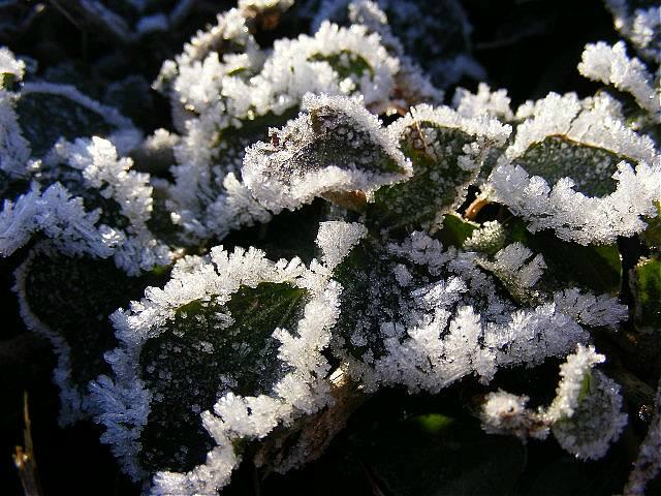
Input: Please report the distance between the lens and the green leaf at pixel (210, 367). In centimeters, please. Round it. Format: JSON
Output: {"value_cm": 12}
